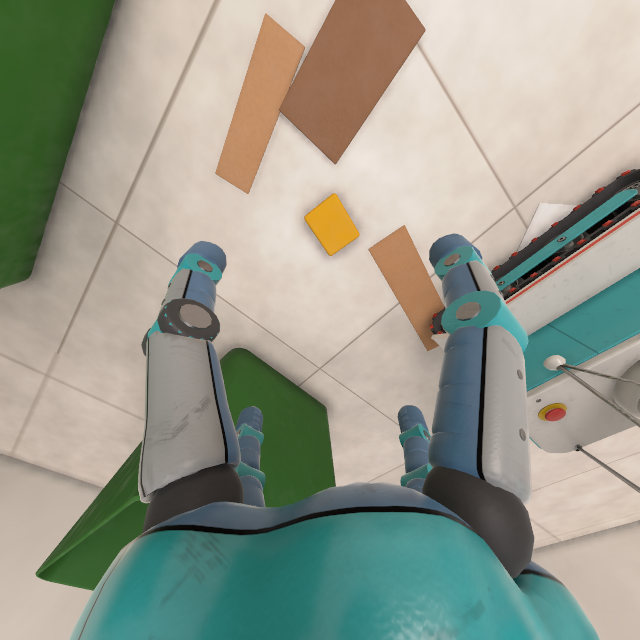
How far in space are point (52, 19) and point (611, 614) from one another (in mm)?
2622

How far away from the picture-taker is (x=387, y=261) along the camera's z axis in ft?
1.72

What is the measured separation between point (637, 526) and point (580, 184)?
1877 millimetres

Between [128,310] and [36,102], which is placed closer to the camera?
[36,102]

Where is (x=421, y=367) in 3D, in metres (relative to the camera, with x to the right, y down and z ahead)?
(0.306, 0.143, 0.683)

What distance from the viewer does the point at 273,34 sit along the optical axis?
35.4 centimetres

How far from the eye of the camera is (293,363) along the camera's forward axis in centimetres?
67.8

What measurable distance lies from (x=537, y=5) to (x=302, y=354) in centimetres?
75.9

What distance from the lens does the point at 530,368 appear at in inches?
17.05

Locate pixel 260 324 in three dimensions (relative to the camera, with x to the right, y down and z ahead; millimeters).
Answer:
(-161, 12, 613)

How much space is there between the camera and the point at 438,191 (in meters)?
0.46

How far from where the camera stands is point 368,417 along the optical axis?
0.79 metres

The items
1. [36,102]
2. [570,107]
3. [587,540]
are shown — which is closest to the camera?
[36,102]

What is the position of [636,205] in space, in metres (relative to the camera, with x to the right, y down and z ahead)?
(0.537, -0.194, 0.384)

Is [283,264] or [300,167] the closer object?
[300,167]

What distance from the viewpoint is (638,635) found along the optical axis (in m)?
1.01

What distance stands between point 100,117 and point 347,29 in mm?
447

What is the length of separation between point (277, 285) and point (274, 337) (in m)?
0.15

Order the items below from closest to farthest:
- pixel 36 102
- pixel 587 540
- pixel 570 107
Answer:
pixel 36 102 < pixel 570 107 < pixel 587 540

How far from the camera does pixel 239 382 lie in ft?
1.78

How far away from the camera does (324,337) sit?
24.89 inches

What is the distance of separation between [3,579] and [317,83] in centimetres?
168.3

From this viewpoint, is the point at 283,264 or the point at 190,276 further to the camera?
the point at 283,264
